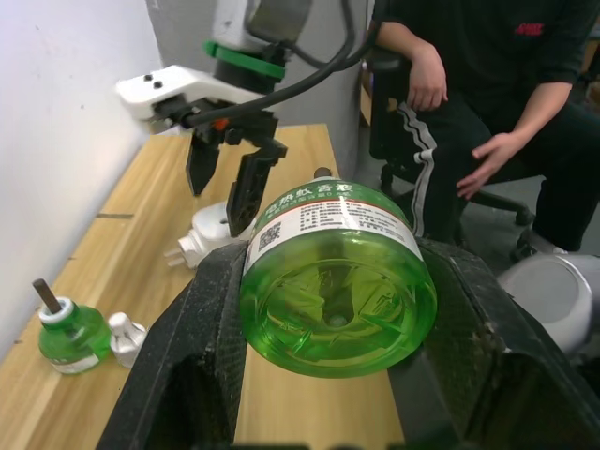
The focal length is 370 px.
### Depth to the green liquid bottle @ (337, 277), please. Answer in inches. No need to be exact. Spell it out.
three inches

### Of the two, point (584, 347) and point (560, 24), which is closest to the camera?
point (584, 347)

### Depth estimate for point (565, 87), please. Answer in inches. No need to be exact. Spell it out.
thirty-four inches

